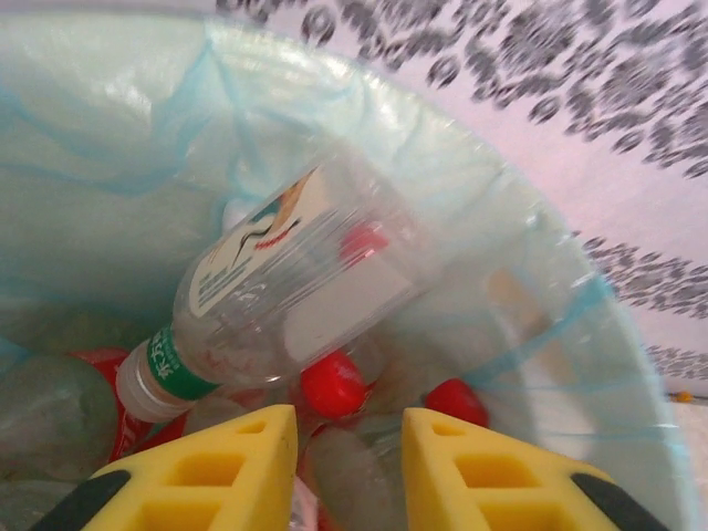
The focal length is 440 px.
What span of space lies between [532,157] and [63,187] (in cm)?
22.8

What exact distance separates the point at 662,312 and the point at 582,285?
0.320 meters

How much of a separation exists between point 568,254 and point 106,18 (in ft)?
0.638

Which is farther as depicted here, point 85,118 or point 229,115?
point 229,115

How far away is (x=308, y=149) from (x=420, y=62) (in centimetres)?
6.3

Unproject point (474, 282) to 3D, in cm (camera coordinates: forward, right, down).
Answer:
(20.8, 6.1, 0.6)

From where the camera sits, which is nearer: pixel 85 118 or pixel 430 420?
pixel 430 420

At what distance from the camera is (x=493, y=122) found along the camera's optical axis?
8.68 inches

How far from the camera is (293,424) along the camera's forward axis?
0.089 meters

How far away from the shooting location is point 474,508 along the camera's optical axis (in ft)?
0.183

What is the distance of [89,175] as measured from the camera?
16.8 cm

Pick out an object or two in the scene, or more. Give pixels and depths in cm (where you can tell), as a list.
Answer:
- white-labelled bottle [289, 288]
- bin [101, 145]: 16.5 cm

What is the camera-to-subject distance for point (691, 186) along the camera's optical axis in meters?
0.268

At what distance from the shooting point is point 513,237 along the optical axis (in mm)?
194

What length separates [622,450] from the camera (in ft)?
0.499

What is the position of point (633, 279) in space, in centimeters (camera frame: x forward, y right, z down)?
(36.1, 24.0, 0.9)

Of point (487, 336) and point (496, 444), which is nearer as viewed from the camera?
point (496, 444)

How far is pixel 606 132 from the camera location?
0.229m
